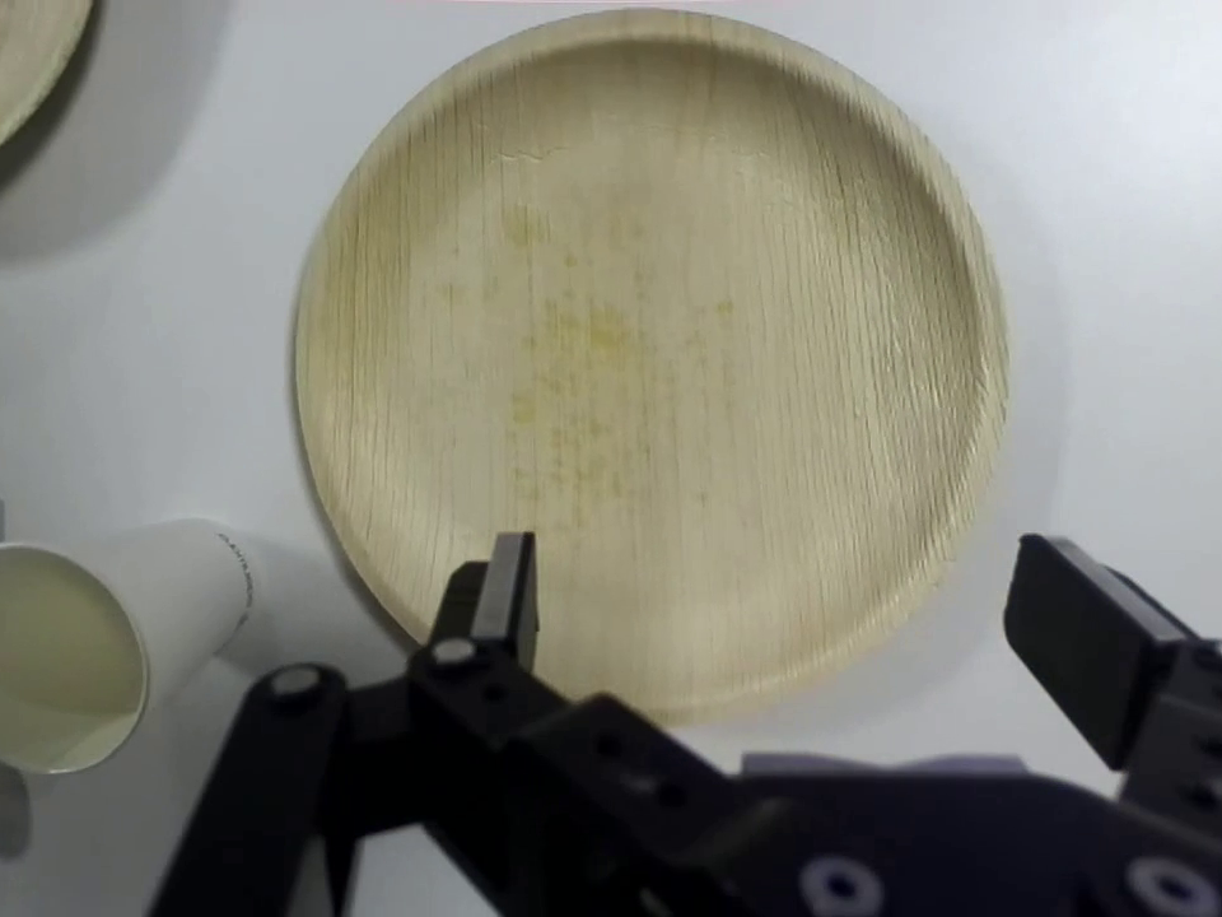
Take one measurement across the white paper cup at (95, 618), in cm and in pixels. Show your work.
Physical size ≈ 6.8 cm
Opposite edges: (86, 543), (113, 751)
Size in pixels = √((113 − 86)² + (751 − 543)²) = 210 px
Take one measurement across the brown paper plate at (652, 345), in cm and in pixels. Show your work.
Physical size ≈ 25.2 cm
Opposite edges: (321, 232), (984, 483)
Size in pixels = √((984 − 321)² + (483 − 232)²) = 709 px
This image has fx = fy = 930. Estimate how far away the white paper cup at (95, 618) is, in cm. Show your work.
Depth = focal length × physical size / size in pixels = 930 × 6.8 / 210 = 30.1 cm
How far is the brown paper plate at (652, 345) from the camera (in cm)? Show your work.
Depth = focal length × physical size / size in pixels = 930 × 25.2 / 709 = 33.1 cm
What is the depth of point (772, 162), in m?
0.322
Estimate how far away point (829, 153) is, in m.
0.312
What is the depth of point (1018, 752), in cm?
34.9
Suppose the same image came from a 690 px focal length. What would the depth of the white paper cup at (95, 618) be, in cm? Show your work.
Depth = focal length × physical size / size in pixels = 690 × 6.8 / 210 = 22.3 cm
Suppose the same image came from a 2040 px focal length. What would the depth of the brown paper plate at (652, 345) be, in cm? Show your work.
Depth = focal length × physical size / size in pixels = 2040 × 25.2 / 709 = 72.5 cm
